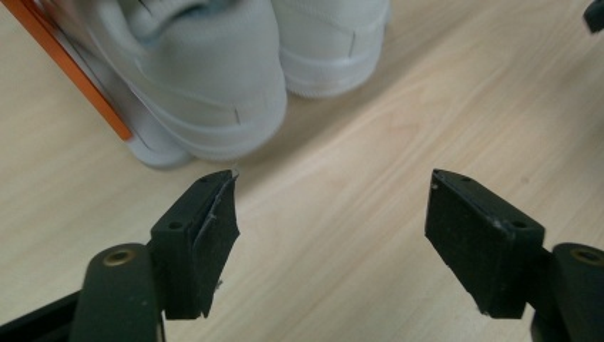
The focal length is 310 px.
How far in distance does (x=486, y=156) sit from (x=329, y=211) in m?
0.135

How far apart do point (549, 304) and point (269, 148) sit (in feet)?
0.602

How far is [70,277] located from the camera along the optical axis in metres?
0.186

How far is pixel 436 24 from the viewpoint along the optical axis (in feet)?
0.928

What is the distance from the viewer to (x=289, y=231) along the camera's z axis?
20.8 cm

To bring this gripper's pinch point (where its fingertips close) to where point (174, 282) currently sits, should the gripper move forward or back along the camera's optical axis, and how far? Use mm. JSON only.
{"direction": "back", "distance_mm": 43}

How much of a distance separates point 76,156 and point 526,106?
354 mm

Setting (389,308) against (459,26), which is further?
(459,26)

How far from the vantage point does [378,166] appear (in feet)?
0.754

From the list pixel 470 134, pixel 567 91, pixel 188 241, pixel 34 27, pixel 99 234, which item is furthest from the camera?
pixel 567 91

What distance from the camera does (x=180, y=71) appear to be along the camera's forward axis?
135 millimetres

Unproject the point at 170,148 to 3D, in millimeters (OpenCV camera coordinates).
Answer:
(-88, -14, 207)

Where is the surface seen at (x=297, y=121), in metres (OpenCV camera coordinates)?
(-0.003, -0.037, 0.235)

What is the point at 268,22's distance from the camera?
0.141m

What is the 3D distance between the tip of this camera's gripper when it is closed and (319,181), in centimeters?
10.9

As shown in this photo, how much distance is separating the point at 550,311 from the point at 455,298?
0.161m

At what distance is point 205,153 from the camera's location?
0.190 m

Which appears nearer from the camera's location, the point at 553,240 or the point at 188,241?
the point at 188,241

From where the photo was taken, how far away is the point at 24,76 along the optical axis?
0.223 m

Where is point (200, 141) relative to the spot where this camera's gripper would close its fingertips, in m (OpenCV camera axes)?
(-0.069, -0.023, 0.067)

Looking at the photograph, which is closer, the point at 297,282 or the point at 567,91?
the point at 297,282

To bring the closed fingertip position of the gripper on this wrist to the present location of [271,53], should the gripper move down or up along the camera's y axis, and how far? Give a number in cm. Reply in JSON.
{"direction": "up", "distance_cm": 6.5}

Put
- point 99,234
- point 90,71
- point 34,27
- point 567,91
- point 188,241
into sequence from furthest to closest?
1. point 567,91
2. point 90,71
3. point 99,234
4. point 34,27
5. point 188,241

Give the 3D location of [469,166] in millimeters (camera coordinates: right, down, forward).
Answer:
(131, -3, 237)

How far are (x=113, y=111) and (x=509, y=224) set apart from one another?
0.683 ft

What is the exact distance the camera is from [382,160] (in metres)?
0.232
